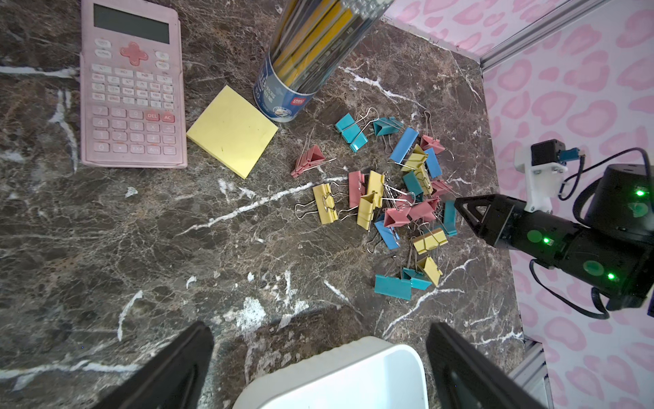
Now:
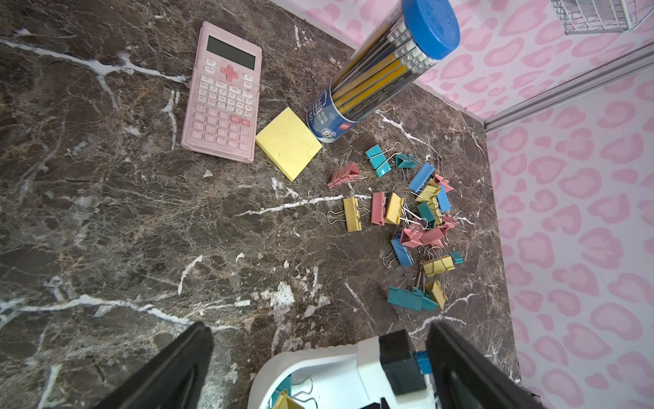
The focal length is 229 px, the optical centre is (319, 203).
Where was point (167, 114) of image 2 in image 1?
[59, 125]
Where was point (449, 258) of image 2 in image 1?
[441, 232]
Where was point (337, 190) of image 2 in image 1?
[304, 177]
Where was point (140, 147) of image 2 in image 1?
[28, 176]
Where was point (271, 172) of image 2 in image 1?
[216, 172]
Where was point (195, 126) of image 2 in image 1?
[97, 136]
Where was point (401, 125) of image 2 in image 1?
[378, 82]
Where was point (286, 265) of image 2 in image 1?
[251, 277]
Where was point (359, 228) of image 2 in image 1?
[334, 218]
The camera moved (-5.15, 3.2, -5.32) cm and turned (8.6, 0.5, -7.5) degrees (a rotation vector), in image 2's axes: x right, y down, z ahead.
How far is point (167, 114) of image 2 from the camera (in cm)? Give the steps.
Match in image 1: (59, 125)
Lens distortion: small
With the camera's turn undone = (59, 125) rotated by (-8.6, -0.5, 7.5) degrees = (77, 130)
Disparity in x = 77 - 167 = -90 px
Pixels from centre = 77 - 319 = -242 px
Depth = (focal length · move right - pixels from centre · move ahead) / disparity = (229 · (-5.15) - (-242) · (-5.32)) / (-90) = (-1179.35 - 1287.44) / (-90) = -2466.79 / (-90) = 27.4 cm
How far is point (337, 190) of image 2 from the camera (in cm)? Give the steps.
Match in image 1: (304, 177)
Lens distortion: small
With the camera's turn undone = (304, 177) rotated by (-8.6, -0.5, 7.5) degrees = (303, 210)
Disparity in x = 303 - 337 = -34 px
Pixels from centre = 303 - 319 = -16 px
Depth = (focal length · move right - pixels from centre · move ahead) / disparity = (229 · (-5.15) - (-16) · (-5.32)) / (-34) = (-1179.35 - 85.12) / (-34) = -1264.47 / (-34) = 37.2 cm
